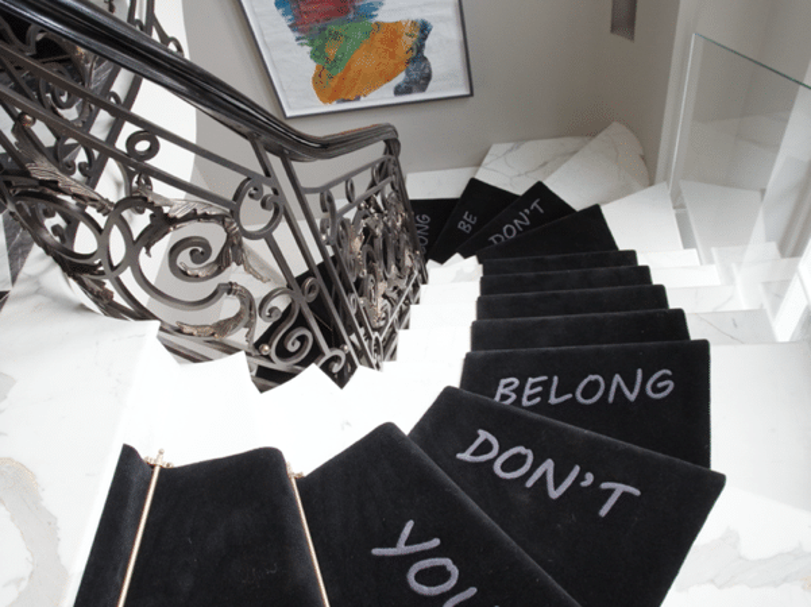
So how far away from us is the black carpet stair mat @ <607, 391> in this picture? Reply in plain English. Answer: It's 2.26 meters away.
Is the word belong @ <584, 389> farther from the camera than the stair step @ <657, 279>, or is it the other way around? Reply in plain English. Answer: The stair step lies farther out.
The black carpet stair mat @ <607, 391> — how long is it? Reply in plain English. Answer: 0.69 meters or so.
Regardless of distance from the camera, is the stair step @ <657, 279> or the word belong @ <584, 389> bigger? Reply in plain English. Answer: I'd go with the stair step.
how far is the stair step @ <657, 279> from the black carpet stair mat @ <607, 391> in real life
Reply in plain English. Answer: About 1.17 meters apart.
